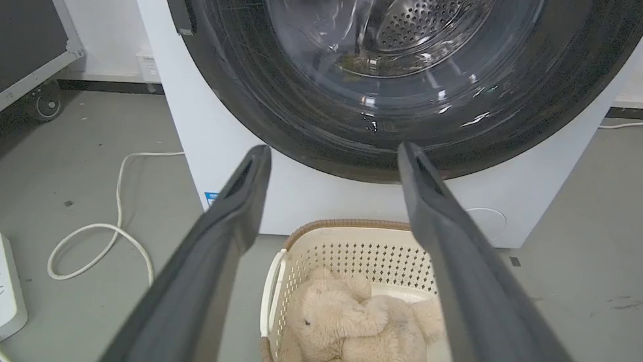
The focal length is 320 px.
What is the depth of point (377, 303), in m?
0.420
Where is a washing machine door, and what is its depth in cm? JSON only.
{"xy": [593, 70], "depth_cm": 33.1}
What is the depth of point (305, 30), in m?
0.401
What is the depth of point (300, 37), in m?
0.403
